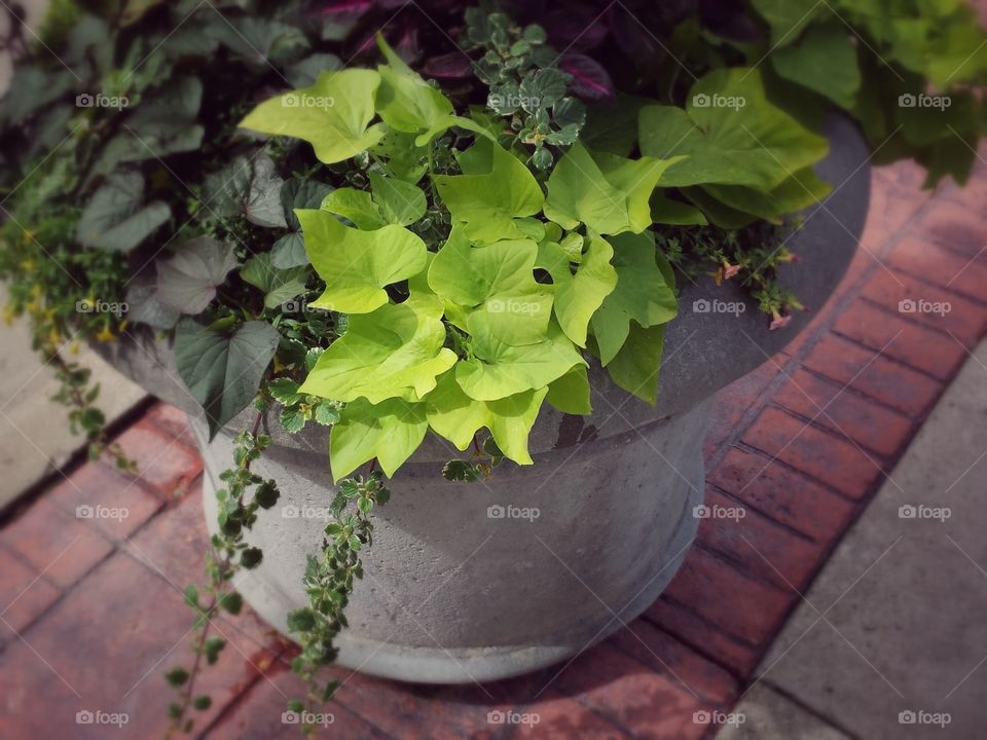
Let me know whether the heart-shaped leaf at (223, 365) exceeds 6 cm in width. Format: JSON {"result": true}
Let's figure out how wide the gray concrete planter at (543, 514) is. [centimetres] Format: JSON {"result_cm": 74}
How long is the chartreuse green leaf at (729, 135), measured along its longest visible side? [centimetres] Format: JSON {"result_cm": 17}
Tell me how wide the trailing vine at (333, 584) is. [centimetres] Format: JSON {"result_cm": 5}
need width of the chartreuse green leaf at (729, 135)
[centimetres] Format: JSON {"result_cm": 11}
